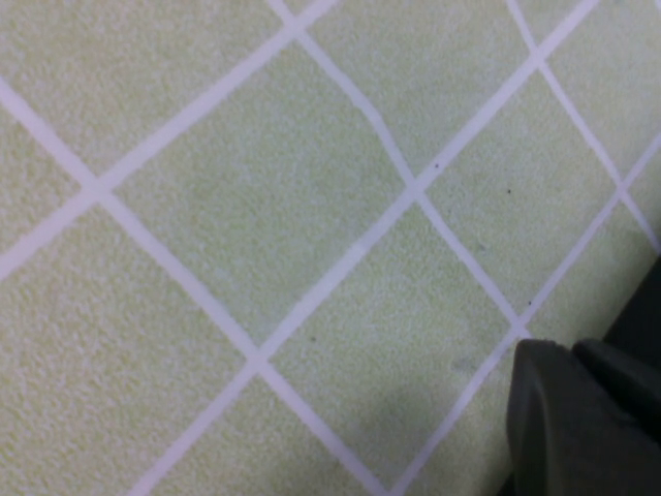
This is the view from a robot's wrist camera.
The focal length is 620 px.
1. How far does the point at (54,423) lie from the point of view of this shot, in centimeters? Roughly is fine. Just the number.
9
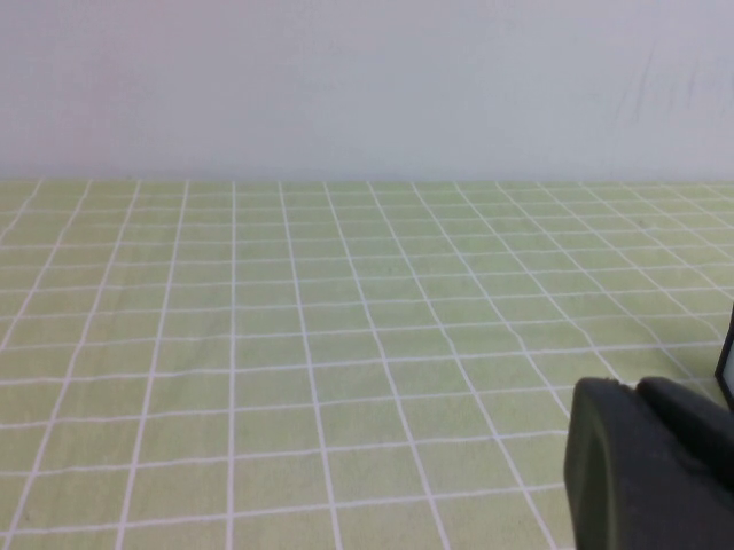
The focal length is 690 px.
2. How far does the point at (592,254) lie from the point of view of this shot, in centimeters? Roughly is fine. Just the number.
64
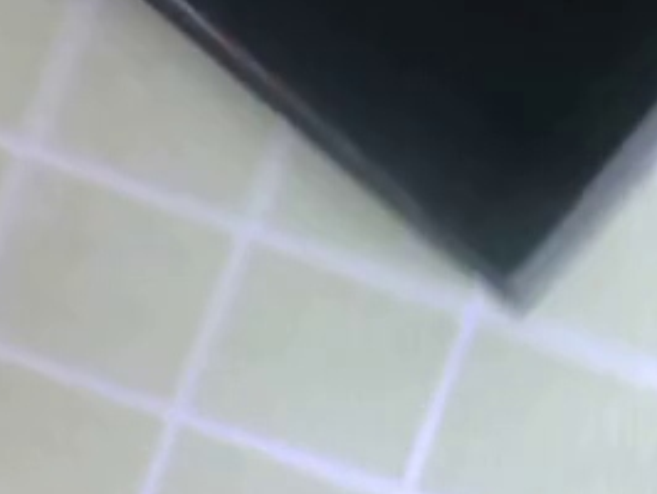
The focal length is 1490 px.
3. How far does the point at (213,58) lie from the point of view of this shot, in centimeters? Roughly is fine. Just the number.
30
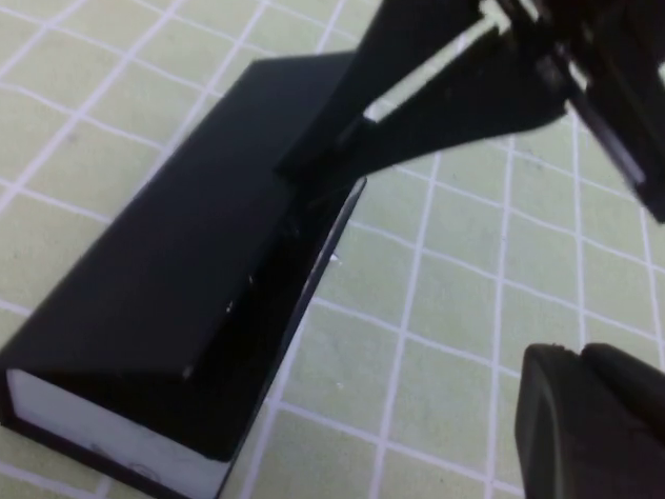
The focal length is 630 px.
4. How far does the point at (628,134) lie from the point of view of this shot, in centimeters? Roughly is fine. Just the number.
15
